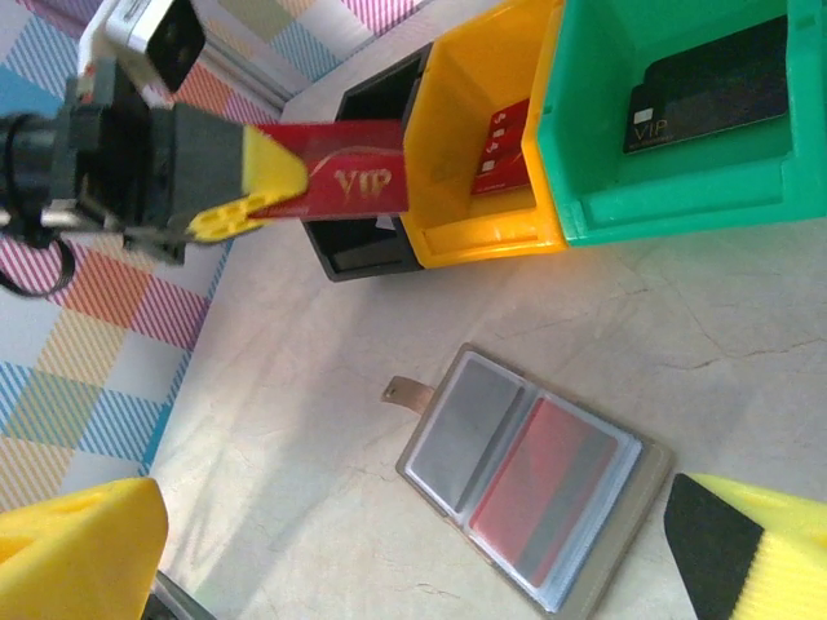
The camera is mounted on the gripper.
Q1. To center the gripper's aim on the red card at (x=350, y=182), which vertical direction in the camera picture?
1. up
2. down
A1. 1. up

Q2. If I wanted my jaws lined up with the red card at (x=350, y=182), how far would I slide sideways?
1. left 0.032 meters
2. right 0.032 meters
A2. 1. left 0.032 meters

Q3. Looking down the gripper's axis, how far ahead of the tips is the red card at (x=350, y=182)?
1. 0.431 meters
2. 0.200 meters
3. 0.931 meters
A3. 2. 0.200 meters

